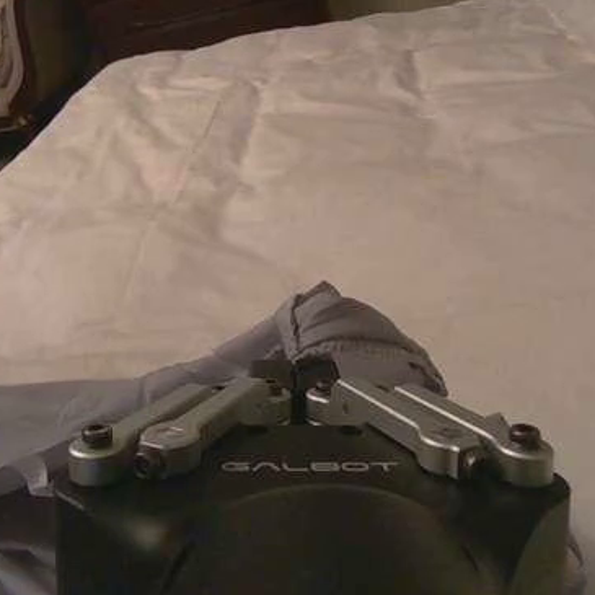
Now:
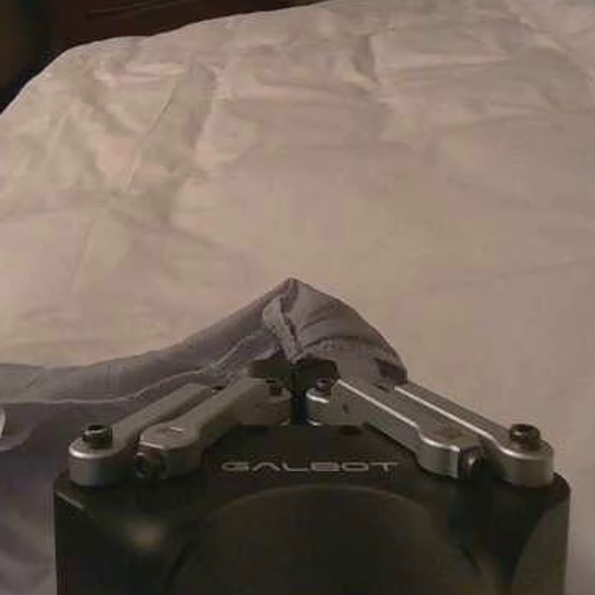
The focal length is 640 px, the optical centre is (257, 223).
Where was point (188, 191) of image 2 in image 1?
[235, 206]
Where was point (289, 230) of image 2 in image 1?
[337, 247]
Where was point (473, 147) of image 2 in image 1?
[522, 165]
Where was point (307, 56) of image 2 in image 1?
[349, 71]
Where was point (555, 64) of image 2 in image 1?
out of view
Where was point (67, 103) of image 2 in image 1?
[113, 117]
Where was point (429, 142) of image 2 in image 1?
[477, 160]
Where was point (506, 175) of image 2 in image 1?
[556, 194]
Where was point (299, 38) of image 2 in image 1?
[340, 53]
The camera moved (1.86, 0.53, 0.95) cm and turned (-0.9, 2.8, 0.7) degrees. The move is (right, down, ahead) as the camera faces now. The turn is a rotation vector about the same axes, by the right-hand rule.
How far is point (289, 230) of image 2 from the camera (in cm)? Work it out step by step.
Match in image 1: (337, 247)
Lens distortion: small
Corrected for the turn = (337, 247) rotated by (0.9, -2.8, -0.7) degrees = (306, 236)
Disparity in x = 306 - 289 = 17 px
Pixels from centre = 306 - 257 = 49 px
Depth = (focal length * move right - pixels from centre * move ahead) / disparity = (640 * 1.86 - 49 * 0.95) / 17 = (1190.4 - 46.55) / 17 = 1143.85 / 17 = 67.3 cm
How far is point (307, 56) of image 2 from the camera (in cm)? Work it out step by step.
Match in image 1: (349, 71)
Lens distortion: small
Corrected for the turn = (349, 71) rotated by (0.9, -2.8, -0.7) degrees = (316, 60)
Disparity in x = 316 - 307 = 9 px, too small to triangulate
Estimated depth ~ 120.9 cm
